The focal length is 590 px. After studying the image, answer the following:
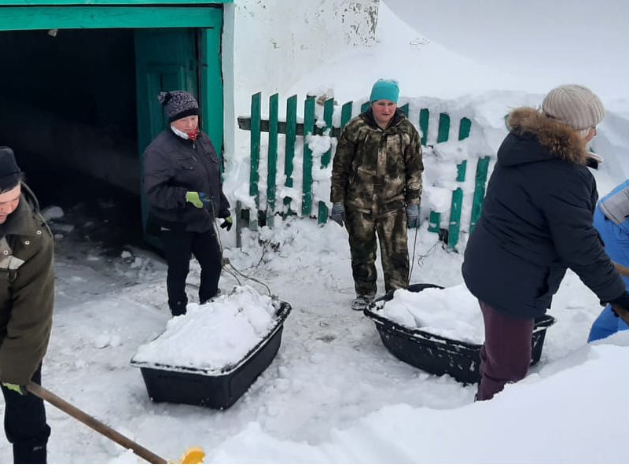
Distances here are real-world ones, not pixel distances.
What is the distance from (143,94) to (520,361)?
4576 mm

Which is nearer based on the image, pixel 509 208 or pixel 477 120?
pixel 509 208

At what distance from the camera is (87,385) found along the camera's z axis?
3857 millimetres

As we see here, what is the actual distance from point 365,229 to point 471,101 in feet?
5.79

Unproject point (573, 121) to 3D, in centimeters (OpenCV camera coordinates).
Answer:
(112, -49, 257)

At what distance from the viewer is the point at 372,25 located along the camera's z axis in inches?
323

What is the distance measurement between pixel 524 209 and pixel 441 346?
4.53 feet

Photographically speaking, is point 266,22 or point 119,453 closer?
point 119,453

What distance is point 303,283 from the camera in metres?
5.57

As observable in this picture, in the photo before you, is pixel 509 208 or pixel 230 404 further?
pixel 230 404

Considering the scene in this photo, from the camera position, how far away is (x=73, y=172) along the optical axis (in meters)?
9.24

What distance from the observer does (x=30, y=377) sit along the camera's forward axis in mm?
2517

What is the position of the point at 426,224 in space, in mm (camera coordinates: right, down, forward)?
(1080, -110, 5734)

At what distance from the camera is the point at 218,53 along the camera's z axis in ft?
18.4

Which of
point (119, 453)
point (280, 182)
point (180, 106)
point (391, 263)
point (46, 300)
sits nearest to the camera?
point (46, 300)

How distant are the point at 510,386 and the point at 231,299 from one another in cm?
204

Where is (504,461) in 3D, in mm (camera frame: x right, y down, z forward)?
(616, 730, 1930)

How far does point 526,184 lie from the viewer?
2.58 metres

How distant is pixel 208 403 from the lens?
352cm

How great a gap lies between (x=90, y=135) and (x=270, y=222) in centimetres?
495

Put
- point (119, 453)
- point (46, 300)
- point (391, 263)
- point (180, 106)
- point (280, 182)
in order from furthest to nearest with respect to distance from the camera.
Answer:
point (280, 182), point (391, 263), point (180, 106), point (119, 453), point (46, 300)

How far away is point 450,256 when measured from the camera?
5610 mm

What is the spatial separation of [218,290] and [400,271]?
153 cm
